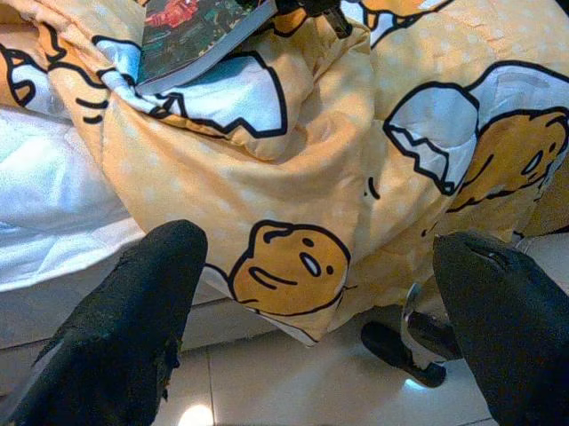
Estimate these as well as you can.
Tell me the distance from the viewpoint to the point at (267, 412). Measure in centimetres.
~74.2 centimetres
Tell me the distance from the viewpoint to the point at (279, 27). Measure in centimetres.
~32.6 centimetres
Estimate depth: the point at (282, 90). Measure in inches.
~11.9 inches
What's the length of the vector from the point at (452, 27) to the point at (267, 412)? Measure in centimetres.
~72.9 centimetres
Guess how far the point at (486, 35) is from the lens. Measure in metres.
~0.360 metres
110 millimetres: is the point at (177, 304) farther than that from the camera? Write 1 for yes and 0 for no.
0
